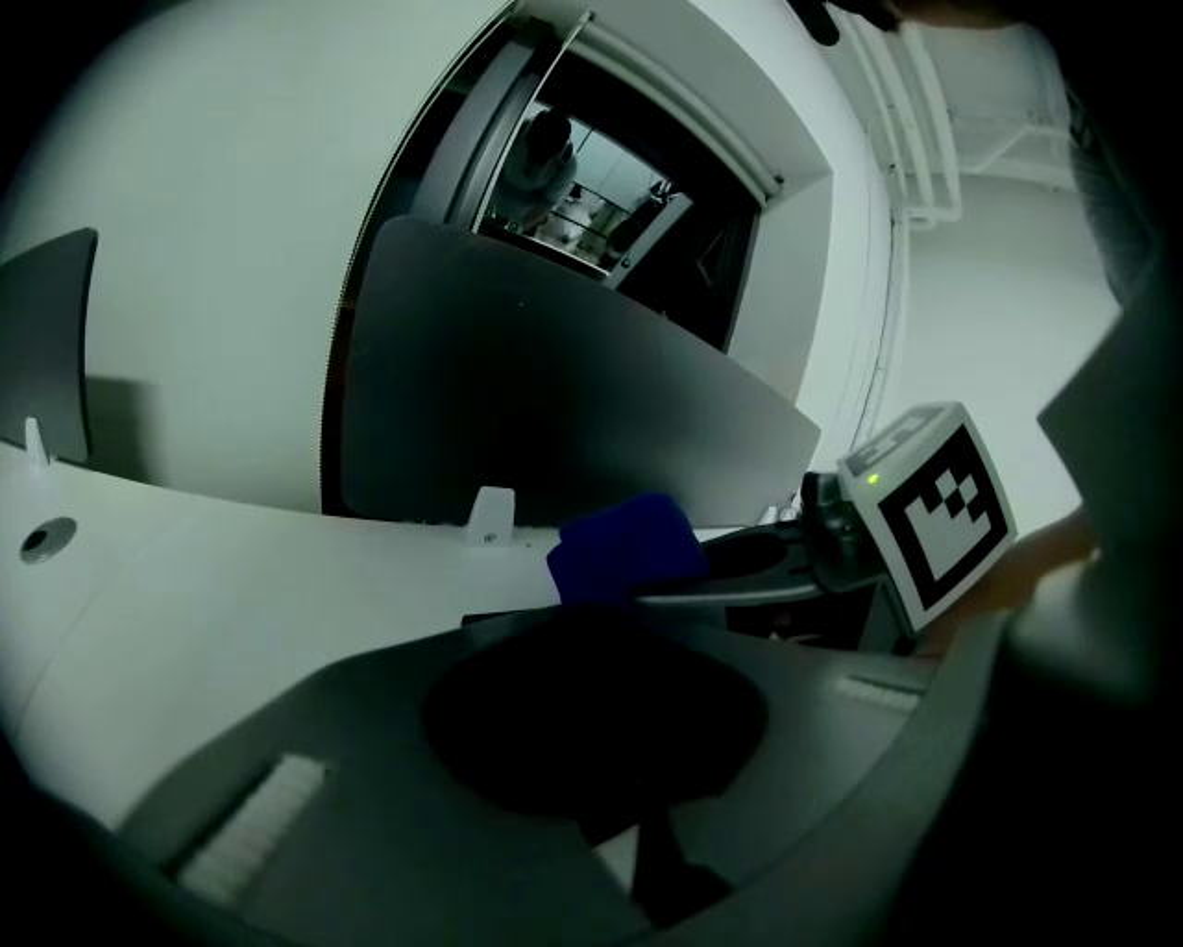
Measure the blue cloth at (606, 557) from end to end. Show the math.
True span ≈ 8.7 cm
Edges: (553, 575), (692, 531)
Span in pixels = sqrt((692 - 553)^2 + (575 - 531)^2) = 146 px
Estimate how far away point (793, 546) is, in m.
0.134
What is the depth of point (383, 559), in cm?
19.4
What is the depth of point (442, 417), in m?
0.204
